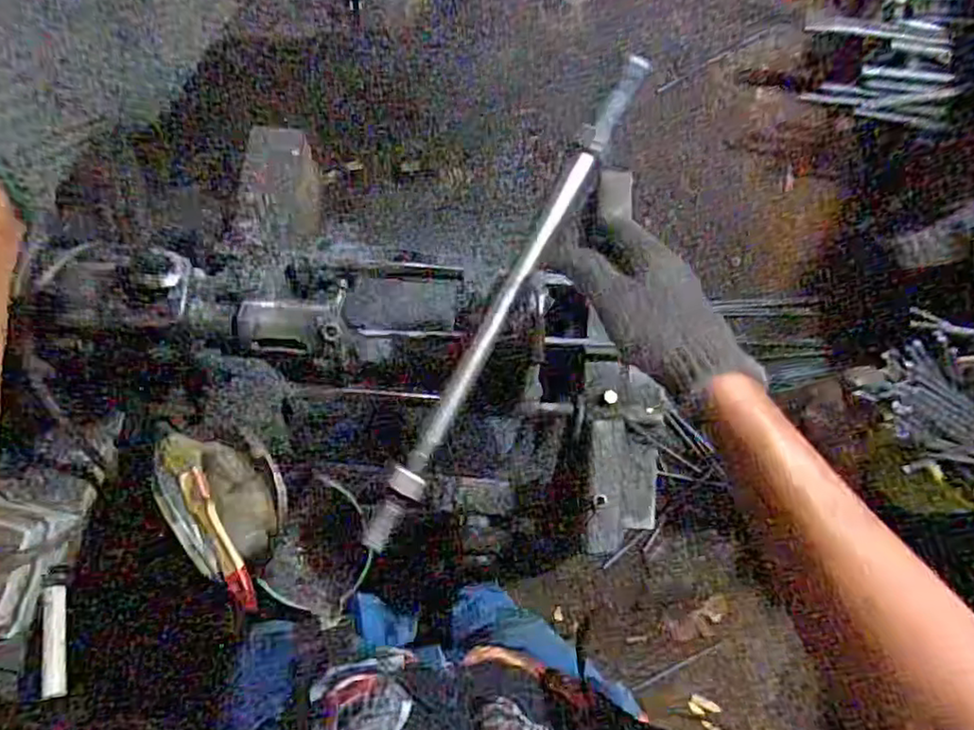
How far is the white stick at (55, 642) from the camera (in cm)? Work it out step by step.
Endpoints: (54, 573), (54, 698)
True span ~ 12.8 cm
Span in pixels = 698 - 573 = 125 px
Focal length ~ 670 px
Depth = focal length * true span / span in pixels = 670 * 12.8 / 125 = 68.6 cm
